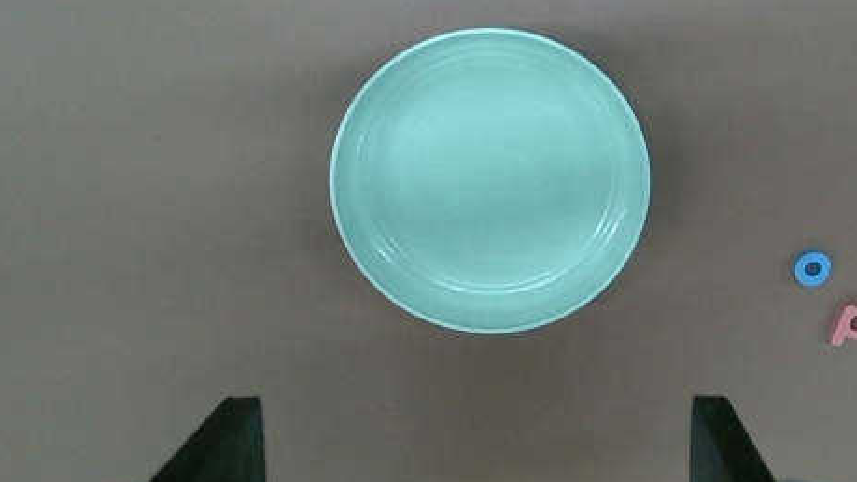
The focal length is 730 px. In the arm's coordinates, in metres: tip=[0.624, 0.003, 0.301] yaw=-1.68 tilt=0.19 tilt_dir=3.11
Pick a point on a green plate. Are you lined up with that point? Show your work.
Green plate: pixel (491, 178)
Going straight down, the gripper lands at: (500, 105)
Offset right in the image: about -0.007 m
Offset up in the image: about -0.048 m
Image right, in the arm's axes = (cos(yaw), sin(yaw)) = (cos(-1.68), sin(-1.68)) = (-0.109, -0.994)
Image up, in the arm's axes = (-sin(yaw), cos(yaw)) = (0.994, -0.109)
Move = offset right * image right + offset up * image up = -0.007 * (-0.109, -0.994) + (-0.048) * (0.994, -0.109) = (-0.047, 0.012) m
New position = tip + move = (0.624, 0.003) + (-0.047, 0.012) = (0.577, 0.015) m
Distance to move = sqrt((-0.047)^2 + 0.012^2) = 0.049 m
Lined up (within 0.02 m)? 0.049 >= 0.02, so no
